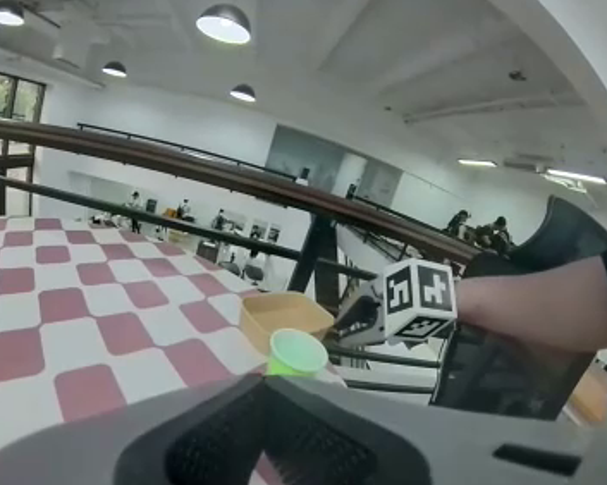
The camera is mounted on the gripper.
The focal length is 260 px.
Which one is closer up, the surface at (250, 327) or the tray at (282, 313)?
The surface at (250, 327).
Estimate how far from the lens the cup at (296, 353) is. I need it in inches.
It's about 12.0 inches away.
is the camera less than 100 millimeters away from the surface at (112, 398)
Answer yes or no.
no
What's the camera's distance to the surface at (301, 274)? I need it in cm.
That's 89.6 centimeters.
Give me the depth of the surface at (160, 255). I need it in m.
Roughly 0.537 meters.
